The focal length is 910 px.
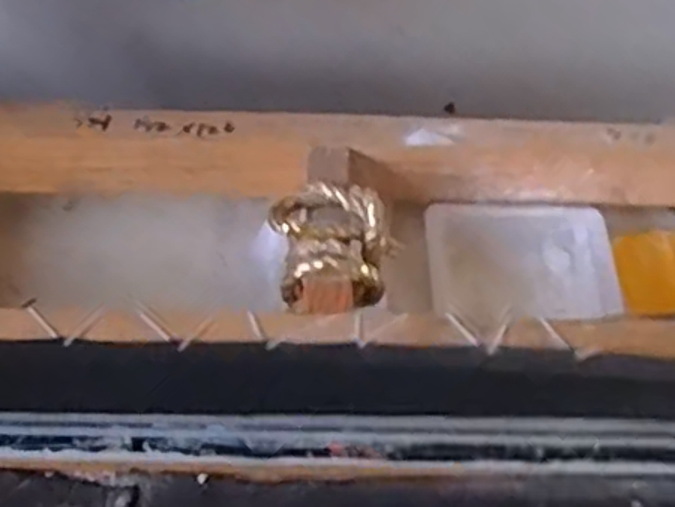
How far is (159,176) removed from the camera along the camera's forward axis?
513 mm

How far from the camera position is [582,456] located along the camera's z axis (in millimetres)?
445

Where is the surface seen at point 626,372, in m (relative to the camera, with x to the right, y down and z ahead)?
(0.127, 0.052, 0.400)

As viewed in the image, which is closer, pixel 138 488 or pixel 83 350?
pixel 83 350

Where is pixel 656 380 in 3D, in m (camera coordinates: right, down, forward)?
(0.140, 0.056, 0.400)

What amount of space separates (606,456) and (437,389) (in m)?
0.10

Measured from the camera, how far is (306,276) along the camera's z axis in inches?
16.93

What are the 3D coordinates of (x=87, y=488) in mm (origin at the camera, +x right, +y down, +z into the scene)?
(-119, 112, 435)

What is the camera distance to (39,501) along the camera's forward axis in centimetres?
42.9

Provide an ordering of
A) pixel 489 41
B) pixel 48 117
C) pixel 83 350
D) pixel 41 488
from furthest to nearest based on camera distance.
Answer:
pixel 489 41, pixel 48 117, pixel 41 488, pixel 83 350

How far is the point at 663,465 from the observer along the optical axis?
0.45 m

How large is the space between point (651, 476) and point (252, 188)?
0.854ft

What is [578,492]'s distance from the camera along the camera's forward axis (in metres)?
0.45

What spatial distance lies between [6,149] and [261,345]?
0.21m

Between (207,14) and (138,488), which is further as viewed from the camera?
(207,14)

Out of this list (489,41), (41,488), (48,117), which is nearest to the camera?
(41,488)

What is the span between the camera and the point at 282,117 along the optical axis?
510 mm

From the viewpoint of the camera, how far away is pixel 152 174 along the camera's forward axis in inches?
20.20

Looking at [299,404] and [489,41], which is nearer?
[299,404]

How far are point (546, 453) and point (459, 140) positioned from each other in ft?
0.58

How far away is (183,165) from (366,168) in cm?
10.3

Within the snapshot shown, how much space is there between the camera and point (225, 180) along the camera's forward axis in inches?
20.40

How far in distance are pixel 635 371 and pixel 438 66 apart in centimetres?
32.3
